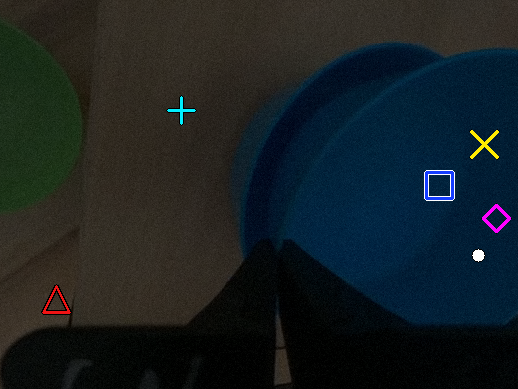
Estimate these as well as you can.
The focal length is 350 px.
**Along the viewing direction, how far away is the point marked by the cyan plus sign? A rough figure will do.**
~15 cm

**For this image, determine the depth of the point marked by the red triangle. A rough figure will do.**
~29 cm

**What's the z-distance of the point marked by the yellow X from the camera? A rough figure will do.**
~15 cm

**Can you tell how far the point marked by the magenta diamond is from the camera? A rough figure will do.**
~15 cm

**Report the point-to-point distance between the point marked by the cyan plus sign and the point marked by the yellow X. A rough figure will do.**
~13 cm

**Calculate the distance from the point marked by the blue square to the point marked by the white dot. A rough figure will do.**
~3 cm

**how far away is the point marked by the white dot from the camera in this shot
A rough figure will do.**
~15 cm

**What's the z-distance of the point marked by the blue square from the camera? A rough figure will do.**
~16 cm

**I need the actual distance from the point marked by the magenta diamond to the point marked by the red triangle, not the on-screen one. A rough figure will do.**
~32 cm

